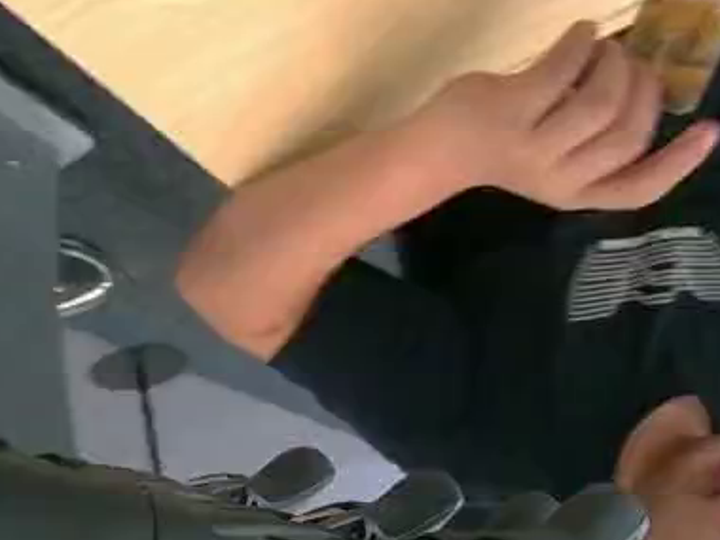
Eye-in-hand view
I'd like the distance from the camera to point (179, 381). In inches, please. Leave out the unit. 103.9
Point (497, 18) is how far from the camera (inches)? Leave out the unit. 20.4
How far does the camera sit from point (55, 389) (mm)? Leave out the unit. 1323
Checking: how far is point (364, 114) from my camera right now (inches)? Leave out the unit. 22.0
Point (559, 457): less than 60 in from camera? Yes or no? Yes.
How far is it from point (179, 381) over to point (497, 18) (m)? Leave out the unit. 2.281
